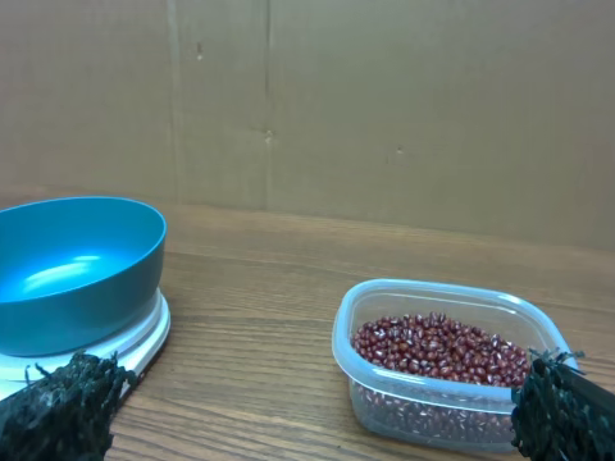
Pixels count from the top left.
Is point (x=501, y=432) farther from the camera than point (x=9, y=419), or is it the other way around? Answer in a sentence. Between point (x=501, y=432) and point (x=9, y=419), the object deeper in the scene is point (x=501, y=432).
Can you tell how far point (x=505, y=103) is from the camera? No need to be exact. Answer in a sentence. The camera is separated from point (x=505, y=103) by 21 in.
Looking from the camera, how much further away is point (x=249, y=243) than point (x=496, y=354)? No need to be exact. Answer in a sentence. Subtracting the depth of point (x=496, y=354) from that of point (x=249, y=243) gives 10 in.
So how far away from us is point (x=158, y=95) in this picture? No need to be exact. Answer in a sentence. From the viewpoint of this photo, point (x=158, y=95) is 24 in away.
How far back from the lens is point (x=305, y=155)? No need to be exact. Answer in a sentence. Looking through the camera, point (x=305, y=155) is about 24 in away.
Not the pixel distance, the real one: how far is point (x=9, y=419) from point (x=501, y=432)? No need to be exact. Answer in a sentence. The direct distance between point (x=9, y=419) and point (x=501, y=432) works out to 11 in.
